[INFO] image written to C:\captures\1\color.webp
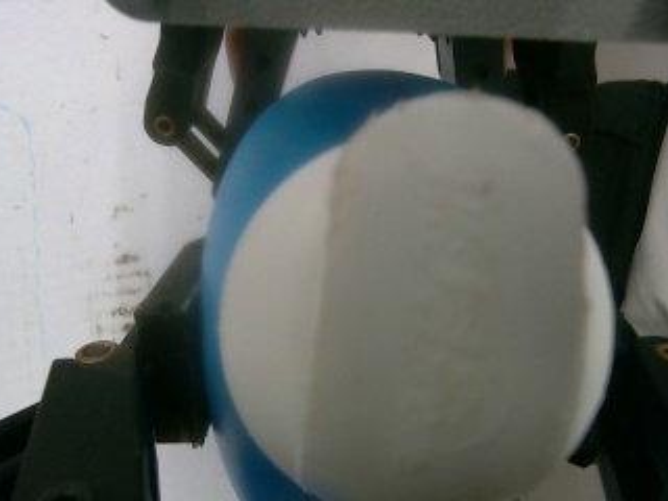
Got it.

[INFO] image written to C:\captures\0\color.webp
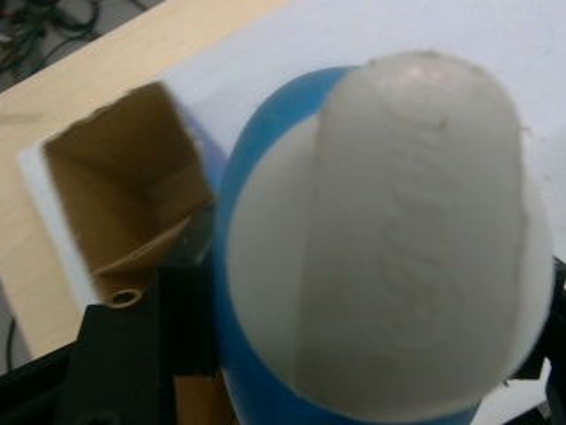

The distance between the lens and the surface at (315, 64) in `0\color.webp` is 42.6 centimeters.
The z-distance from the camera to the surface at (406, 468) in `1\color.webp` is 6.3 centimeters.
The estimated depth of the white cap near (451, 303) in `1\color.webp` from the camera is 5.9 centimeters.
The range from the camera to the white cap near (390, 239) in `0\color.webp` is 5.7 centimeters.
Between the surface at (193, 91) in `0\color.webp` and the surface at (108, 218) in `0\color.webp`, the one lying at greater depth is the surface at (193, 91) in `0\color.webp`.
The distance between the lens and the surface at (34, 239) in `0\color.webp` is 45.6 centimeters.
